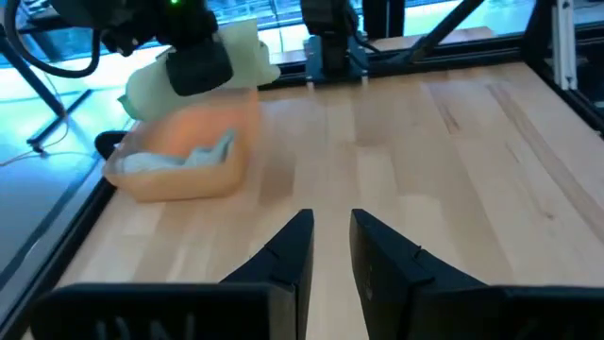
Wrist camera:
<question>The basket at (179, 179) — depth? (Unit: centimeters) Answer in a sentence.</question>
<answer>The estimated depth of the basket at (179, 179) from the camera is 41.4 cm.</answer>
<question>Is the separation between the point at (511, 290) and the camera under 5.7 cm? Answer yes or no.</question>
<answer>Yes.</answer>
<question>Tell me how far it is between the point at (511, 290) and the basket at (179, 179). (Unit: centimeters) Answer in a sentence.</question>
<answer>The actual distance between the point at (511, 290) and the basket at (179, 179) is close to 42.5 cm.</answer>
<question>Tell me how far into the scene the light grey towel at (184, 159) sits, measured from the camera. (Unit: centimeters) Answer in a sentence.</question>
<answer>The light grey towel at (184, 159) sits 44.2 cm from the camera.</answer>
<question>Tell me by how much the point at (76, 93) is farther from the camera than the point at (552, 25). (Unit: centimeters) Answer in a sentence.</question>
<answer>Behind the point at (552, 25), at a greater camera distance, sits the point at (76, 93), by 229.4 cm.</answer>
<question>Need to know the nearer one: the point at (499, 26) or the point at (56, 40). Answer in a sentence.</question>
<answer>Of the point at (499, 26) and the point at (56, 40), the lower depth value goes to the point at (499, 26).</answer>
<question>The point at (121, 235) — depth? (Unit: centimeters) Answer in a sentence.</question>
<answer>The estimated depth of the point at (121, 235) from the camera is 41.7 cm.</answer>
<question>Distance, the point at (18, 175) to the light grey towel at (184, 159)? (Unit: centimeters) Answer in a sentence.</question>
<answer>distance from the point at (18, 175) to the light grey towel at (184, 159) is roughly 239.3 cm</answer>
